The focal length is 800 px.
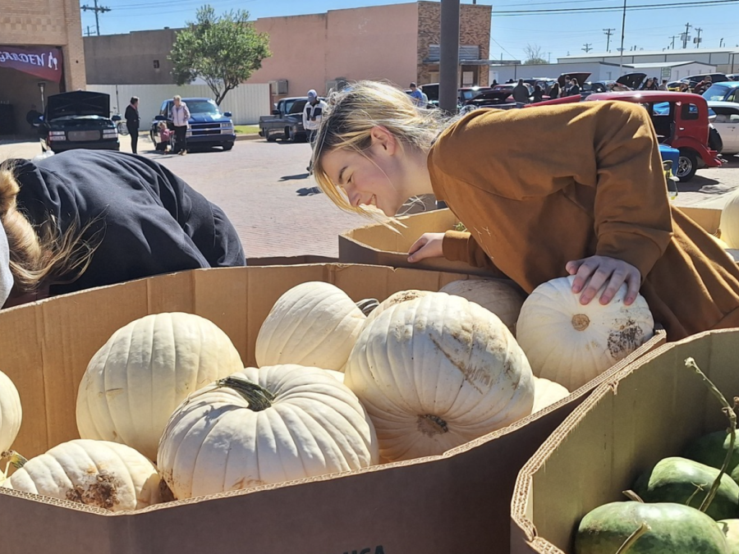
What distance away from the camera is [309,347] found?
92.2 inches

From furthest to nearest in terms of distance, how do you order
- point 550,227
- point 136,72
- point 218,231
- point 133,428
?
point 136,72, point 218,231, point 550,227, point 133,428

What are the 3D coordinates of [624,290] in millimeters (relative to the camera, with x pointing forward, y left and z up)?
(2254, -722, -39)

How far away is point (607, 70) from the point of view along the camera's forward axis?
241 feet

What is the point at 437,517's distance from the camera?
1365mm

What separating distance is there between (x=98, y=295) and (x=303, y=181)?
15.2 meters

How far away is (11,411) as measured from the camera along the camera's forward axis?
2000 mm

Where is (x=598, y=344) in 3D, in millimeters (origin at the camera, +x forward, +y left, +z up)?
(2227, -639, -188)

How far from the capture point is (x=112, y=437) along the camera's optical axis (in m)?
2.07

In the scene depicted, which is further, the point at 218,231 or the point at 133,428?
the point at 218,231

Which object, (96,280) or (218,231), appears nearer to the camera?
(96,280)

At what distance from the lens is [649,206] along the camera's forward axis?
7.62ft

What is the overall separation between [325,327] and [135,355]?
0.55 metres

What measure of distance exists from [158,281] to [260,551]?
5.54 ft

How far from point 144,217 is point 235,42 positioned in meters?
48.8

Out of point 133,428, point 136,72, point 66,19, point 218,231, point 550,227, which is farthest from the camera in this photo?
point 136,72

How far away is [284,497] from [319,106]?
61.2ft

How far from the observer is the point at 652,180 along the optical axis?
2.34 m

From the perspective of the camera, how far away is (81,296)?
2.58 m

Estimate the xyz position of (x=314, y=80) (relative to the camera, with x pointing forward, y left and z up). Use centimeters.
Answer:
(5418, 366, 1321)

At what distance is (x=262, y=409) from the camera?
5.67 feet

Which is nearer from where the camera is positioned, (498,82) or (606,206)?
(606,206)

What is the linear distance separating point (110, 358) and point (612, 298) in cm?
138
